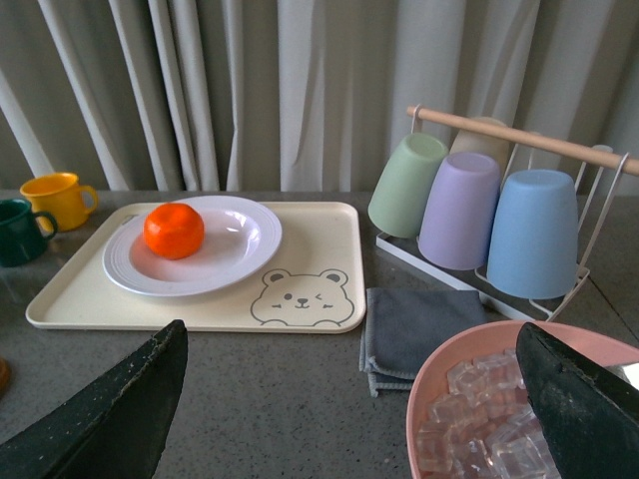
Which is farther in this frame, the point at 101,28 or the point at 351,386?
the point at 101,28

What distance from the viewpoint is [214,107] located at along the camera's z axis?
2.053 feet

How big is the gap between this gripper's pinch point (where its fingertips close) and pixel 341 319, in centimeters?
32.8

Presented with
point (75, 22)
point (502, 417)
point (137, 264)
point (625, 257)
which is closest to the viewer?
point (502, 417)

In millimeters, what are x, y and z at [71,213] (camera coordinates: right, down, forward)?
(-374, -47, 594)

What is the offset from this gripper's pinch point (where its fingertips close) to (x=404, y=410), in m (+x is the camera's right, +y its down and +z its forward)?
(0.064, 0.118, 0.233)

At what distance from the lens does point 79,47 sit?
22.54 inches

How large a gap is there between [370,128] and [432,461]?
509 millimetres

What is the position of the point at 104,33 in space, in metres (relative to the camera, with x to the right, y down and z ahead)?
(-0.318, -0.312, 0.581)

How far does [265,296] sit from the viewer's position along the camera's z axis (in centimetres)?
46.0

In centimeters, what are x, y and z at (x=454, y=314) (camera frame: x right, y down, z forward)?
(13.7, 7.1, 40.1)

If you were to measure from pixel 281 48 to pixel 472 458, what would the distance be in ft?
1.717

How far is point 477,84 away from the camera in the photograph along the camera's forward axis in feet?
1.830

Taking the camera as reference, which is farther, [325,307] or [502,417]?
[325,307]

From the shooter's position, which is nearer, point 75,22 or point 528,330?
point 528,330

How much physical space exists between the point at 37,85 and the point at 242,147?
13.24 inches

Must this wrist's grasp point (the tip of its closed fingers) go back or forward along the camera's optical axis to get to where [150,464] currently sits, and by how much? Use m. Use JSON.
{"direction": "back", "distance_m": 0.017}

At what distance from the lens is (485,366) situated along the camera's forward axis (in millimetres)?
279

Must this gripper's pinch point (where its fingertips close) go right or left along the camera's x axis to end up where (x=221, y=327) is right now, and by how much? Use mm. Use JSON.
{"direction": "left", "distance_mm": 109}

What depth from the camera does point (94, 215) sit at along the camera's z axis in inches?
25.25

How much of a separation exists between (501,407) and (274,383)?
0.619 ft

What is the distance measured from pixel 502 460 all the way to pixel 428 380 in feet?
0.197

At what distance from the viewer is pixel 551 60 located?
1.785 ft

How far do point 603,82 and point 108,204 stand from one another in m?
0.800

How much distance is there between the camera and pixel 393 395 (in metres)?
0.347

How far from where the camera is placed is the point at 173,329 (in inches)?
3.61

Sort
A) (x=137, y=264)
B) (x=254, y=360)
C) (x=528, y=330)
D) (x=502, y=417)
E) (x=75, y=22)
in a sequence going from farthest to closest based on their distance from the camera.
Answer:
1. (x=75, y=22)
2. (x=137, y=264)
3. (x=254, y=360)
4. (x=502, y=417)
5. (x=528, y=330)
